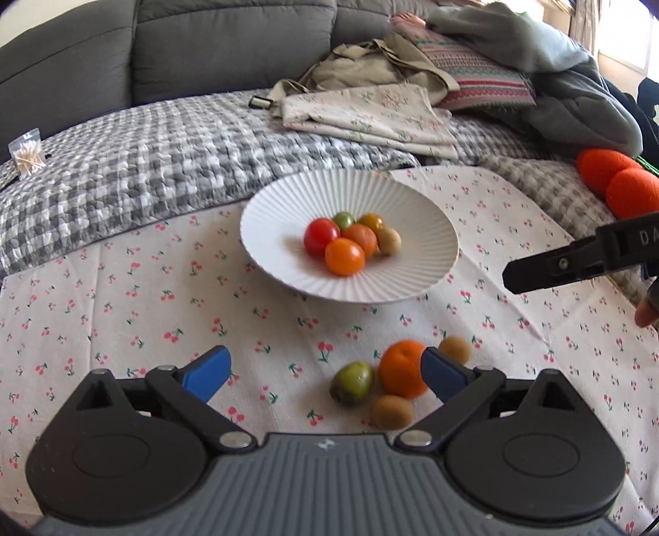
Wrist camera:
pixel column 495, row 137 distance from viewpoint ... 56.3 cm
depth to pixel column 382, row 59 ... 62.3 cm
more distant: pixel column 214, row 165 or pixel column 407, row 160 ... pixel column 407, row 160
